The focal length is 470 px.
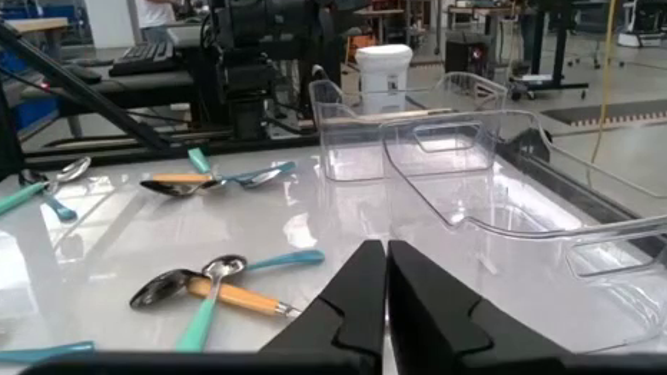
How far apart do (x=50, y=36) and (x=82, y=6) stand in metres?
1.778

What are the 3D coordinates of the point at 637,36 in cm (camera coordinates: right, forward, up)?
(287.0, 430.4, 142.3)

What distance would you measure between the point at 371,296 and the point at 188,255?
39.9 cm

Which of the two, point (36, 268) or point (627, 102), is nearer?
point (36, 268)

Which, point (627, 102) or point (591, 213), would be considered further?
point (627, 102)

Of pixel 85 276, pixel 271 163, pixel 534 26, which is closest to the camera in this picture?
pixel 85 276

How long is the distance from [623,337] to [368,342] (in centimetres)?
33.4

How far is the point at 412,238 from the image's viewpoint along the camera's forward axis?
0.462m

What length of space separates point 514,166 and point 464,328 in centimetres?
61.7

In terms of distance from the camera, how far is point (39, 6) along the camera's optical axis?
10.847 ft

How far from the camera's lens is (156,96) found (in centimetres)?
94.1

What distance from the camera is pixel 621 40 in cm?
450.5

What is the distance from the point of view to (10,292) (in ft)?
1.299

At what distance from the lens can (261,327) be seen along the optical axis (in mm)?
345

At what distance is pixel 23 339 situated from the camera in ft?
1.111

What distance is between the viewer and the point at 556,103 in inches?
137.33

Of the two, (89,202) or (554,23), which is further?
(554,23)

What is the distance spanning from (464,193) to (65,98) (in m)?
0.634

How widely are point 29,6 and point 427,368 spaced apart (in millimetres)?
4072

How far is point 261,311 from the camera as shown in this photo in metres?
0.361

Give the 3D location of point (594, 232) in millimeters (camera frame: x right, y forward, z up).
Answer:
(153, 270, -26)

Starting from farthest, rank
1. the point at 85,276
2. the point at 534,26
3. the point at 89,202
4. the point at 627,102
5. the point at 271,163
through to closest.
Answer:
the point at 534,26, the point at 627,102, the point at 271,163, the point at 89,202, the point at 85,276

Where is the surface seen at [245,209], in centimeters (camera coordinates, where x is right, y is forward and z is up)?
(-10.1, 53.7, -2.5)
